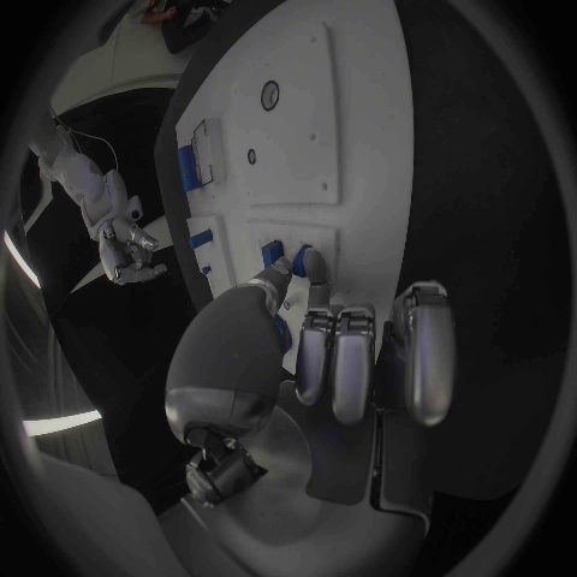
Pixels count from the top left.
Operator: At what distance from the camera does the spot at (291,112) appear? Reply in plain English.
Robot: The estimated depth of the spot at (291,112) from the camera is 0.102 m.
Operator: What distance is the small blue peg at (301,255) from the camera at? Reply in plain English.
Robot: Looking through the camera, the small blue peg at (301,255) is about 0.138 m away.
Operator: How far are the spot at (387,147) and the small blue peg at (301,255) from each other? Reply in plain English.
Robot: The spot at (387,147) and the small blue peg at (301,255) are 0.094 m apart.
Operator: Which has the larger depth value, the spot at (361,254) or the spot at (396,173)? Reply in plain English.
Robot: Given the spot at (361,254) and the spot at (396,173), the farther one from the lens is the spot at (361,254).
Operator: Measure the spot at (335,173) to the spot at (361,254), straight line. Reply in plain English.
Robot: The spot at (335,173) and the spot at (361,254) sit about 0.054 m from each other.
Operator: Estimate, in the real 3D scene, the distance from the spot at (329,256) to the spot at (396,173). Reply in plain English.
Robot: The vector from the spot at (329,256) to the spot at (396,173) has a length of 0.072 m.
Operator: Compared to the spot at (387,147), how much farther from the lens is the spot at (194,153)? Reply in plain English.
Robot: Relative to the spot at (387,147), the spot at (194,153) is further back by 0.123 m.
